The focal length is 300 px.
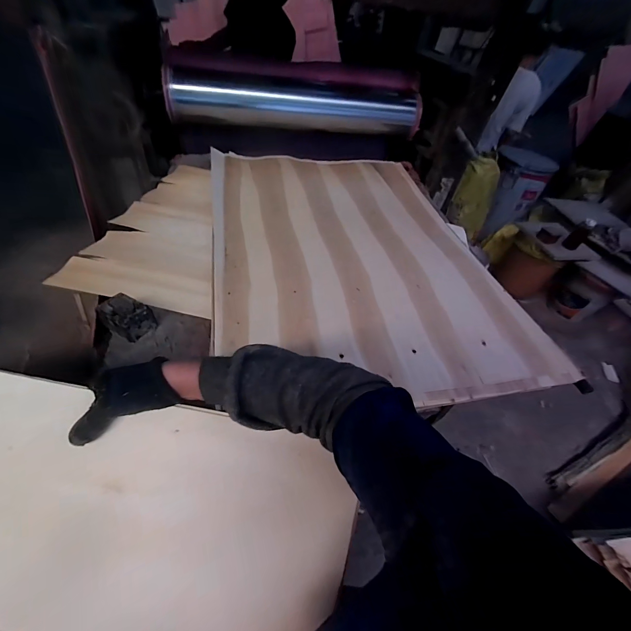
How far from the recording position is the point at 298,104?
154.2 centimetres

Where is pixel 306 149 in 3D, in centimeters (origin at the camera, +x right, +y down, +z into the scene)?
(-5.3, -93.6, 170.8)

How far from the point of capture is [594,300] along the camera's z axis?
1998 millimetres

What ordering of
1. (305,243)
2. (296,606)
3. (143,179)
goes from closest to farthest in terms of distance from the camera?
(296,606)
(305,243)
(143,179)

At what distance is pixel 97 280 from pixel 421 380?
0.89 meters

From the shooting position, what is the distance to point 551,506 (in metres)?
1.38

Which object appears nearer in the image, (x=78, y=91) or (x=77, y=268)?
(x=77, y=268)

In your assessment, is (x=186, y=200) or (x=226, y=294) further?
(x=186, y=200)

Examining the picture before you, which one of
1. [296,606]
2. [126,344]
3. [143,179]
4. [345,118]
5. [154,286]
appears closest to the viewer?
[296,606]

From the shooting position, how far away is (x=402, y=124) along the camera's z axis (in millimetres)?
1594

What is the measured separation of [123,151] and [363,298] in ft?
3.75

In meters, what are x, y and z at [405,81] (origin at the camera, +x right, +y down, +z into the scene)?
(0.448, -1.157, 1.501)

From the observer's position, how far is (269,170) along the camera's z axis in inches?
53.72

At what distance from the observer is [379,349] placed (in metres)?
0.75

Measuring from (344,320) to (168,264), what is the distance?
54.8 cm

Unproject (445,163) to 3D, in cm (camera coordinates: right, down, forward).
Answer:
(64.7, -75.5, 151.0)

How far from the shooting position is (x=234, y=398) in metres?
0.33

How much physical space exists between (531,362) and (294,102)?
5.109 feet

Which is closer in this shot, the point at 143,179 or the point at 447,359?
the point at 447,359

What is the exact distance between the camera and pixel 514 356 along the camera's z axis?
76.3cm

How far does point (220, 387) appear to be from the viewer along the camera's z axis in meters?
0.34

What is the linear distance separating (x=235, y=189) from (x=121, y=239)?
458 mm

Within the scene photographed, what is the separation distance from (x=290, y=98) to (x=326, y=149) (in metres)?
0.31
